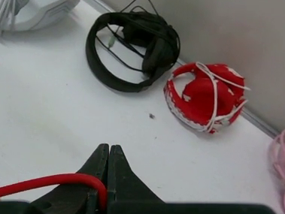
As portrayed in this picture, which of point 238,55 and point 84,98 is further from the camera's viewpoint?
point 238,55

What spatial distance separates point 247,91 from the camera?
64.1 centimetres

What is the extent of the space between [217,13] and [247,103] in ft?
0.698

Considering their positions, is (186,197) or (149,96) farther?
(149,96)

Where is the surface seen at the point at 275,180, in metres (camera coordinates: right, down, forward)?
(0.251, 0.140, 0.572)

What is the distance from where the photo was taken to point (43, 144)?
0.427m

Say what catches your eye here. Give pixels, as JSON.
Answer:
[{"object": "red cable", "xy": [42, 183]}]

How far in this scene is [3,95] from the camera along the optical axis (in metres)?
0.442

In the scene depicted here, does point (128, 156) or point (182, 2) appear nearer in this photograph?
point (128, 156)

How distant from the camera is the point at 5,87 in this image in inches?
17.70

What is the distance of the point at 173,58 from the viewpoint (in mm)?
556

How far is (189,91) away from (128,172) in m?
0.449

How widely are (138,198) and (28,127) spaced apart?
39.1 cm

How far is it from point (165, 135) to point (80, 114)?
15.3 cm

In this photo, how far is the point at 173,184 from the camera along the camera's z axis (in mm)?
481

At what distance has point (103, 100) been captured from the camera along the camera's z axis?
20.10 inches

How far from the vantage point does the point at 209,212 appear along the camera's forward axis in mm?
33

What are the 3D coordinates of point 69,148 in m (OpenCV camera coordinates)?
(-0.111, 0.063, 0.441)
